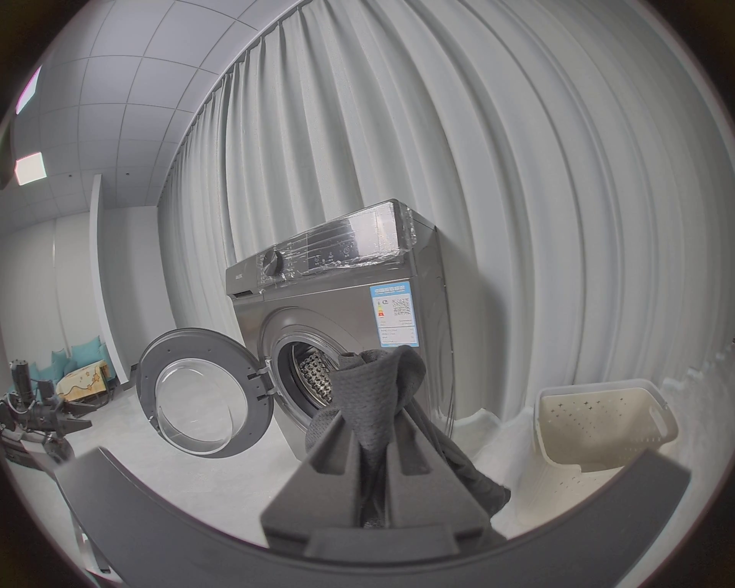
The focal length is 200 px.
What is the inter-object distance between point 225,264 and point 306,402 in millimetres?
1269

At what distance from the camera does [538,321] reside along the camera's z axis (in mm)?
601

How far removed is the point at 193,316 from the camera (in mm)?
2031

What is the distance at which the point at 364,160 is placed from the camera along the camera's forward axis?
2.555ft

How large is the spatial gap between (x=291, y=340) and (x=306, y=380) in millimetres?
248

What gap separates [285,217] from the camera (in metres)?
1.012

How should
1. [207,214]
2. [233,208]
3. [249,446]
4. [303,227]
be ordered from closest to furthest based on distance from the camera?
[249,446] → [303,227] → [233,208] → [207,214]

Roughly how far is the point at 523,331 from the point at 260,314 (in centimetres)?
86.6

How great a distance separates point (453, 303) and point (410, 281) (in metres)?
0.441

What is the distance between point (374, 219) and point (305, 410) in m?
0.590

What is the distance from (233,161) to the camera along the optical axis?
41.54 inches

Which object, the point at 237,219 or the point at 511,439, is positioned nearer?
the point at 511,439

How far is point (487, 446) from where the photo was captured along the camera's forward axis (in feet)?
1.953

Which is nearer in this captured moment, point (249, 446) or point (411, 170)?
point (249, 446)

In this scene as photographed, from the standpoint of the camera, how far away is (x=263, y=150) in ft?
3.005

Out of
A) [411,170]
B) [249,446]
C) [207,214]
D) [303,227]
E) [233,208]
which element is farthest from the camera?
[207,214]

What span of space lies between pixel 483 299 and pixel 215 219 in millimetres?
1846

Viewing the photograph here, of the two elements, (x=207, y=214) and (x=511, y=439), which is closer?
(x=511, y=439)

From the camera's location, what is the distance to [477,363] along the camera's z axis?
71.5cm

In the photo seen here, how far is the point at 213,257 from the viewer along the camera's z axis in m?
1.404

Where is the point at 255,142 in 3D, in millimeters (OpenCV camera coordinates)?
(-723, -963, 970)

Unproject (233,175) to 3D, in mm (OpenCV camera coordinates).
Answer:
(-924, -815, 1075)

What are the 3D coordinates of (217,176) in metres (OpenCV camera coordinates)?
(-1.155, -0.896, 1.151)
